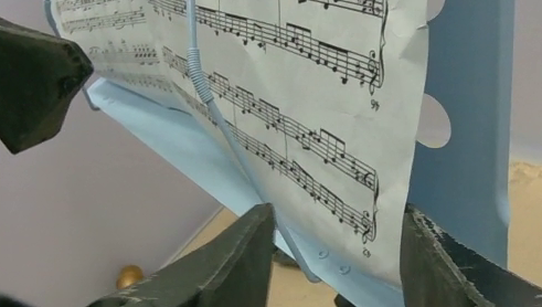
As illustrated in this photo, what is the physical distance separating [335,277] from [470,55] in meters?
0.10

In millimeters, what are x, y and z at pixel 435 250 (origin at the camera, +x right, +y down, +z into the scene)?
(36, 21, 102)

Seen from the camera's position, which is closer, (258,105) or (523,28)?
(258,105)

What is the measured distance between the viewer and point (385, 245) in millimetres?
142

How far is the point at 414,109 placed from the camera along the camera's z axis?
12.0 centimetres

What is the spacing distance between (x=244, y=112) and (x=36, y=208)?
2.347ft

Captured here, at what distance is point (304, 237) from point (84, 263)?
0.79 meters

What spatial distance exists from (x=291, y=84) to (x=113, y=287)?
2.842 ft

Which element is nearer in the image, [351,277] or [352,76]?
[352,76]

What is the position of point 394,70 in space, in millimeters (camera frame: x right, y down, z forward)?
(32, -22, 123)

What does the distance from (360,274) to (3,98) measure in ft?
0.52

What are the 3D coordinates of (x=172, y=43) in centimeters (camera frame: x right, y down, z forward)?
(-5.1, -5.8, 26.4)

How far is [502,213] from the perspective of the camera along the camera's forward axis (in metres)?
0.14

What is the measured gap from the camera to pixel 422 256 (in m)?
0.10

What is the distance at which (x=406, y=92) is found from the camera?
12.1cm

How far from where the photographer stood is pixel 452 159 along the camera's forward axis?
0.14 m

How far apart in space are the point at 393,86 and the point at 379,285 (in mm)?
70

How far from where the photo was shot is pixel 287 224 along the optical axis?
0.667 feet

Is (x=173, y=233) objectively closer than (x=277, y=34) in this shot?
No

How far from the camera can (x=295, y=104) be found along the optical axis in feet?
0.56

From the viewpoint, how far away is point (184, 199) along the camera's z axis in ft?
3.31

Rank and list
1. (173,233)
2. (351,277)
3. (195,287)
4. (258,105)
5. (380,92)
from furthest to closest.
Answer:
(173,233)
(258,105)
(351,277)
(380,92)
(195,287)

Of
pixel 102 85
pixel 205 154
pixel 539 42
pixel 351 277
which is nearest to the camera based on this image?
pixel 351 277
